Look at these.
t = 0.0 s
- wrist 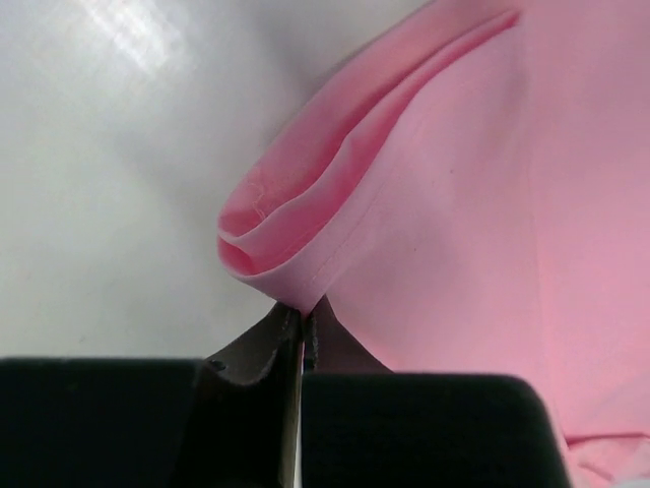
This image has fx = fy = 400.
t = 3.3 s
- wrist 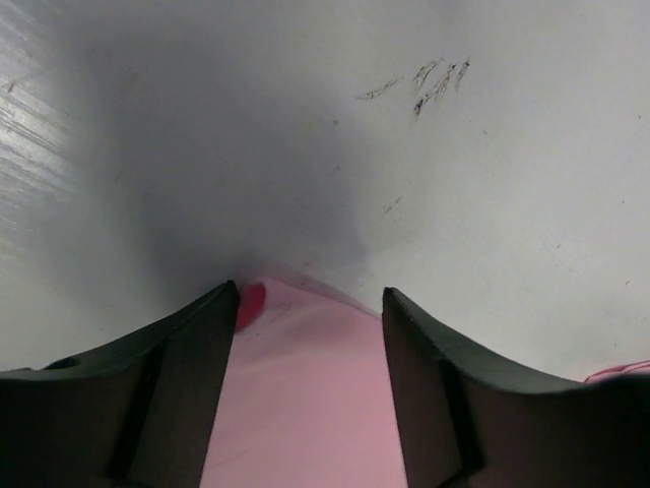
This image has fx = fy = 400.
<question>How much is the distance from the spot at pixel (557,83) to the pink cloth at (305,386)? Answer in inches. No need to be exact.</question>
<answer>7</answer>
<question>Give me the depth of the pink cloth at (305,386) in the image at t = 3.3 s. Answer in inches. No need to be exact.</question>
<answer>8</answer>
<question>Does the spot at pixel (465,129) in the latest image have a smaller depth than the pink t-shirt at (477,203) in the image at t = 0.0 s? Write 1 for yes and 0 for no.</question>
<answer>1</answer>
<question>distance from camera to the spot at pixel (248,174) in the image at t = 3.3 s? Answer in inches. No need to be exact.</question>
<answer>5</answer>
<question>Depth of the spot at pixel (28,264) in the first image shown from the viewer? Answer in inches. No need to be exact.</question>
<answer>7</answer>
